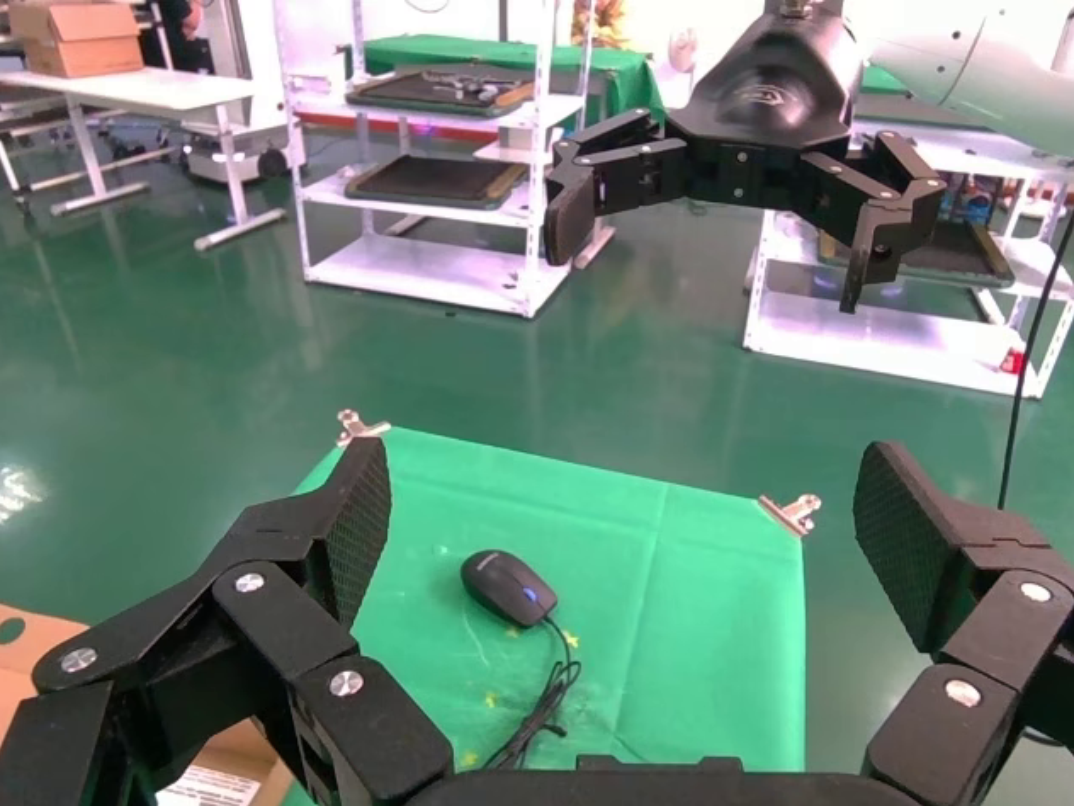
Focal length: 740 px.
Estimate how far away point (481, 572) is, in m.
0.739
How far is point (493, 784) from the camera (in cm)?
7.0
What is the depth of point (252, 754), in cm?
58.8
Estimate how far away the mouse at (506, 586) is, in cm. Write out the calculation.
Physical size ≈ 9.9 cm
Edge pixels: (470, 557), (544, 617)
Apparent size = √((544 - 470)² + (617 - 557)²) = 95 px
Depth = focal length × physical size / apparent size = 740 × 9.9 / 95 = 77.1 cm
